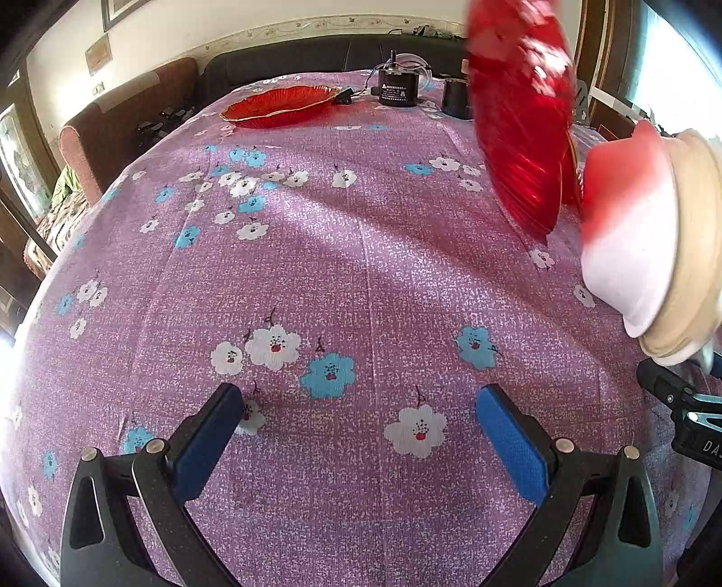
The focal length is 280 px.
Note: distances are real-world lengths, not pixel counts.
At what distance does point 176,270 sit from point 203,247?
24 millimetres

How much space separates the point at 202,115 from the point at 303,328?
0.47 meters

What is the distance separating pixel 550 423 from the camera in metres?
0.10

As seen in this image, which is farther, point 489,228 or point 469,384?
point 489,228

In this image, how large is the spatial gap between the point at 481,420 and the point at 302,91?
45.4 centimetres

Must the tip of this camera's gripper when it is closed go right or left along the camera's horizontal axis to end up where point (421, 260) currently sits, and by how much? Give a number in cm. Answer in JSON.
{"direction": "right", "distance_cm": 3.3}

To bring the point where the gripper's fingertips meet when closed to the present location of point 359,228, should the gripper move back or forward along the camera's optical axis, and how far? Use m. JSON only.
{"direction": "forward", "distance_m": 0.032}

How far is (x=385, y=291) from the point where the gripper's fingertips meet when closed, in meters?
0.04

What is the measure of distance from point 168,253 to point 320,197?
11.6 cm

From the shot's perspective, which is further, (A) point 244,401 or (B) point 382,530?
(A) point 244,401

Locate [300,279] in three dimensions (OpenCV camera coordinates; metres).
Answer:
(-0.032, -0.013, 0.143)

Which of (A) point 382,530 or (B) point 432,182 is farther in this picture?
(B) point 432,182

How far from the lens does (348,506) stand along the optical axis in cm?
8.4

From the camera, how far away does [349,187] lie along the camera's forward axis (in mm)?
188

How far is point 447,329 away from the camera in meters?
0.13

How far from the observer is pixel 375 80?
412mm

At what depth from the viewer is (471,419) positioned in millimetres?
102

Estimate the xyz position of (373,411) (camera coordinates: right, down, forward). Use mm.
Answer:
(5, 43, 106)

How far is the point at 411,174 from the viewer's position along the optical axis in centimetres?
20.1

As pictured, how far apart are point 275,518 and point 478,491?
8.0cm

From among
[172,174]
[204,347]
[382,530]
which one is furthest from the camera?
[172,174]

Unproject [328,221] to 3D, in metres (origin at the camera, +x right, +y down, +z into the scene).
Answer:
(-0.020, -0.051, 0.166)

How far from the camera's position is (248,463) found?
9.2cm

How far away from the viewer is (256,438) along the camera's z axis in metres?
0.10

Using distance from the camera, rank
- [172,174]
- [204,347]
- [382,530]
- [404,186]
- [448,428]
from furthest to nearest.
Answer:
[172,174] → [404,186] → [204,347] → [448,428] → [382,530]

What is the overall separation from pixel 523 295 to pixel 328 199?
13.8 centimetres

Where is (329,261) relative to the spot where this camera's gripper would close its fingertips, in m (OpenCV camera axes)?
(-0.017, -0.058, 0.018)
